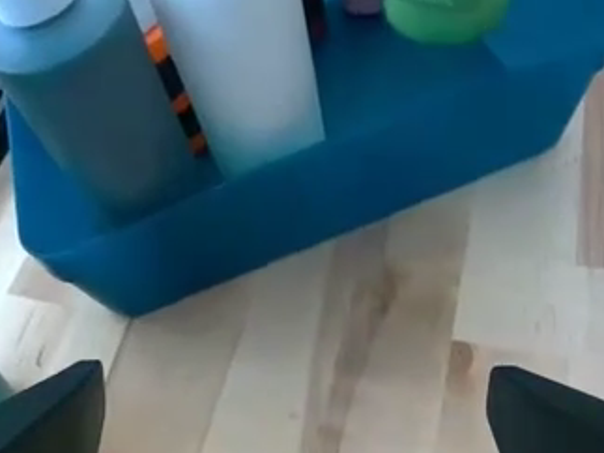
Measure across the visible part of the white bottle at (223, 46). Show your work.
Actual size ≈ 4.6 cm
Edges: (177, 63), (304, 19)
Apparent size = √((304 - 177)² + (63 - 19)²) = 134 px
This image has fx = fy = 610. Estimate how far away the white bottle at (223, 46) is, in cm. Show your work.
Depth = focal length × actual size / apparent size = 610 × 4.6 / 134 = 20.9 cm
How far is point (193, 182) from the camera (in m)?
0.247
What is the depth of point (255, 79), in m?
0.210
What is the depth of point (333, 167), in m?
0.239
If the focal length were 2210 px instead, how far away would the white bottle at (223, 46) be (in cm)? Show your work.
Depth = focal length × actual size / apparent size = 2210 × 4.6 / 134 = 75.9 cm
